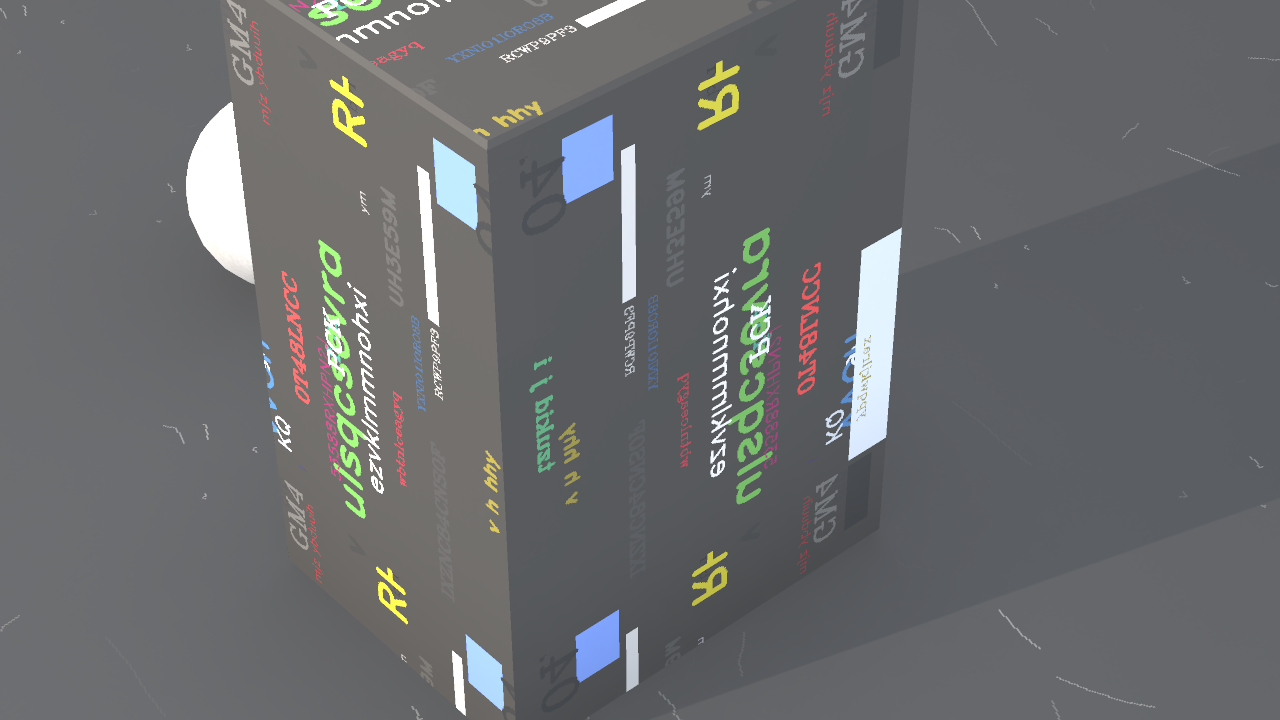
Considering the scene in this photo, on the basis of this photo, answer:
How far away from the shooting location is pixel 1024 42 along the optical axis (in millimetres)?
575

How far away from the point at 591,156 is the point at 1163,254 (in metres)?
0.20

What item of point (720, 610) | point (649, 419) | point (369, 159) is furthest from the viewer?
point (720, 610)

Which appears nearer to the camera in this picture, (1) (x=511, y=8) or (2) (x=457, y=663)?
(1) (x=511, y=8)

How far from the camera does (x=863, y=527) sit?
1.463ft

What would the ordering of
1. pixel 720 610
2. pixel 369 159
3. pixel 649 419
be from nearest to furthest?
1. pixel 369 159
2. pixel 649 419
3. pixel 720 610

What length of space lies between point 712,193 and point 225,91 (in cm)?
21.8

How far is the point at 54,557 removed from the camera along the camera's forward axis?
44.6 centimetres

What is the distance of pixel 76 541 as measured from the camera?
449 millimetres

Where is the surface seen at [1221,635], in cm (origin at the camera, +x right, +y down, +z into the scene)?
(9.8, 4.6, 43.0)

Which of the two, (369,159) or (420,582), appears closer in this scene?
(369,159)

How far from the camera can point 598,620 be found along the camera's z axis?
15.90 inches

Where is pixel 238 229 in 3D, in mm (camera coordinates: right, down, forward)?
(-76, -25, 481)

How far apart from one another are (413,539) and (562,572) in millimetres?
27

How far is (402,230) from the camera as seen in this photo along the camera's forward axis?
0.36 metres

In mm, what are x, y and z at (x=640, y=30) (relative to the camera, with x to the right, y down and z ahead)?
(0, -46, 355)

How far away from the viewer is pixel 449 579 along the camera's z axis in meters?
0.40

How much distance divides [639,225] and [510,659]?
0.07m

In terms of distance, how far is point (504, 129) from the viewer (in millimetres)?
336

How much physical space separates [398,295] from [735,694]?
9.6 cm

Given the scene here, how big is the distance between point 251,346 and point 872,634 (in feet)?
0.45

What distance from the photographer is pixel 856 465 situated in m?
0.43

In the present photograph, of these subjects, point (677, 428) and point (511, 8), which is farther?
point (677, 428)
